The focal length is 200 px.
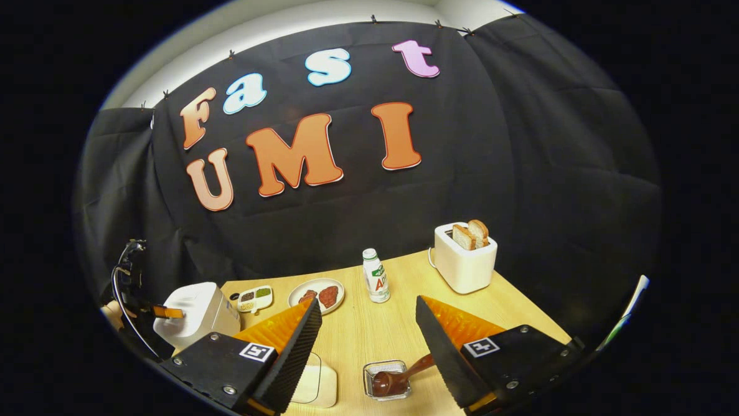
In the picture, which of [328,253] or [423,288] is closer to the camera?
[423,288]

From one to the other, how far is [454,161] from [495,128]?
0.320 metres

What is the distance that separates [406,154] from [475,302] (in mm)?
651

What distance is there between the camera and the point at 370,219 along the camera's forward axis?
850 mm

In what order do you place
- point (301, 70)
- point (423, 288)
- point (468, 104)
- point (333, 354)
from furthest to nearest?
point (468, 104), point (301, 70), point (423, 288), point (333, 354)

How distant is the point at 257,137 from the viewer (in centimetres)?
70.5

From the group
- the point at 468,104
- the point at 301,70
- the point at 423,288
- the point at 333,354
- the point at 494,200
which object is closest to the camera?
the point at 333,354

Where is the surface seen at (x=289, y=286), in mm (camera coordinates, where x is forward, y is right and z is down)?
(690, -317, 352)

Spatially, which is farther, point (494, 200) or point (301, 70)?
point (494, 200)

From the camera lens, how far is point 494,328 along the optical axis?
0.075 meters

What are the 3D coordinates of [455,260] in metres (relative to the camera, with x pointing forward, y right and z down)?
(0.462, 0.220, 0.149)

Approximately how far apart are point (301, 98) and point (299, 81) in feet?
0.329

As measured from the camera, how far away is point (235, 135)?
27.29 inches

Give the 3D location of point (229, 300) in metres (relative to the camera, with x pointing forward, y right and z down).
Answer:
(0.610, -0.598, 0.444)

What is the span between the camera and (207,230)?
0.814 metres

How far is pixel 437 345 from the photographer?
8.4 cm

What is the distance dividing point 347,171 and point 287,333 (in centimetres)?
74.3

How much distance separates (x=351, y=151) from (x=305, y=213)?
1.155 ft

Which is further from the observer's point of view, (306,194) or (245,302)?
(306,194)

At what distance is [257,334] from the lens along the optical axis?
3.08 inches

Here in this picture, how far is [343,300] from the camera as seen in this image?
0.565 metres

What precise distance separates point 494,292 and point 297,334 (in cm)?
54.4

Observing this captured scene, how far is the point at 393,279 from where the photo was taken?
0.622 metres
